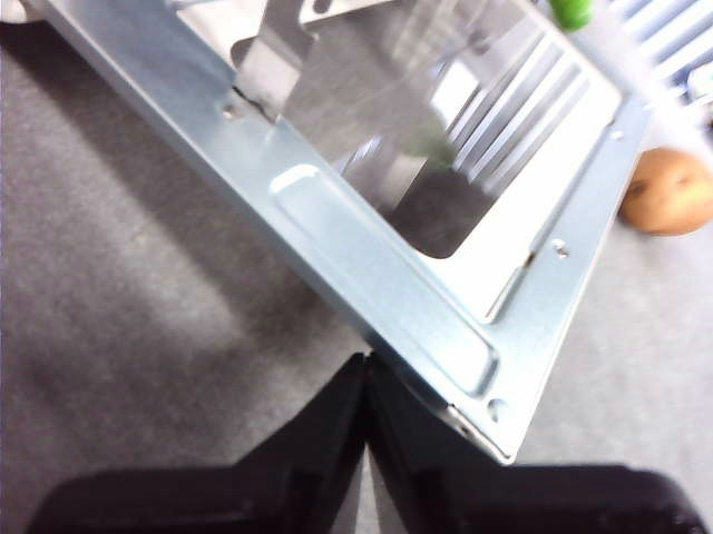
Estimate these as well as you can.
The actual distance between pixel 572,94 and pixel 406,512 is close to 27.8 centimetres.
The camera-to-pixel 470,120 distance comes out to 27.6 centimetres.
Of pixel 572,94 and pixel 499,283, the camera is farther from pixel 572,94.
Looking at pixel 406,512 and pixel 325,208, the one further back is pixel 325,208.
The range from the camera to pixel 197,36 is 13.3 centimetres.
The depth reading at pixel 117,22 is 12.0 centimetres.
